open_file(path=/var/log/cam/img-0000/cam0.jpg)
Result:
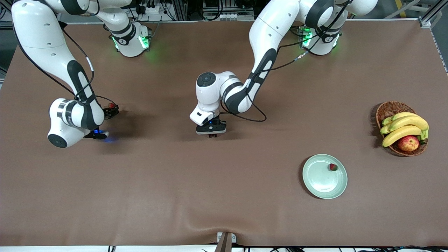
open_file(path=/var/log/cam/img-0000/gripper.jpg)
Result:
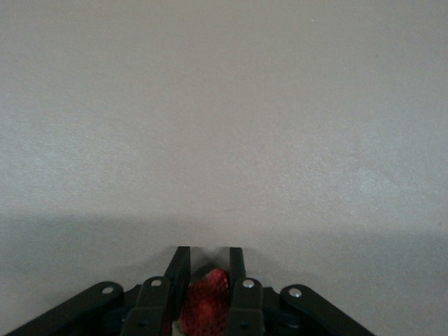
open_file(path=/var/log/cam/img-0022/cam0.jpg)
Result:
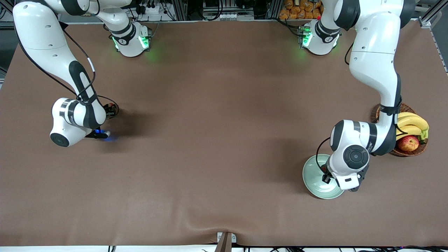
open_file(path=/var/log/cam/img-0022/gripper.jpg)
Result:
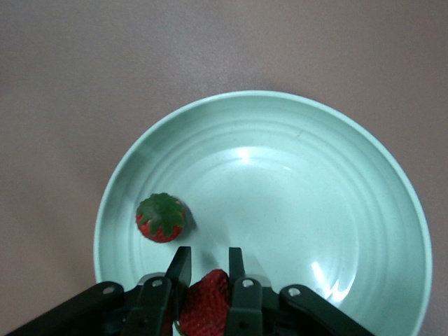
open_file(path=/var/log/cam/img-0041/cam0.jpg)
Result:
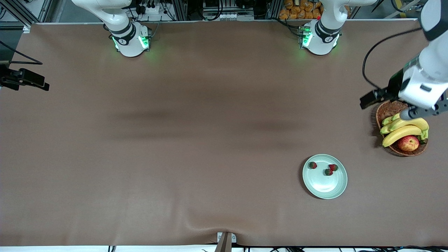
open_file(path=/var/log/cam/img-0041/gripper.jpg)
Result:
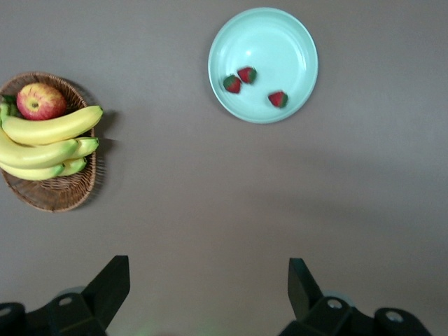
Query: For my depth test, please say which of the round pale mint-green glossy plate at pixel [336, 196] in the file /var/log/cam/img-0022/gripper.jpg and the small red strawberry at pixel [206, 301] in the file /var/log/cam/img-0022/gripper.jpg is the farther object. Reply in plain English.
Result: The round pale mint-green glossy plate is deeper.
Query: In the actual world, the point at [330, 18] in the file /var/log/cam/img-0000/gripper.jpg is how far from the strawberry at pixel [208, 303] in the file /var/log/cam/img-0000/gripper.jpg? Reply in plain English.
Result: That's roughly 19cm.
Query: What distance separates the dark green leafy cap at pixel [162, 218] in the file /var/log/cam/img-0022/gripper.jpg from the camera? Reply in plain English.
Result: 17cm from the camera.
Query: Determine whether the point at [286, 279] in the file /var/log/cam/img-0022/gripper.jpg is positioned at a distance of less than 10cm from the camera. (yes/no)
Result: no
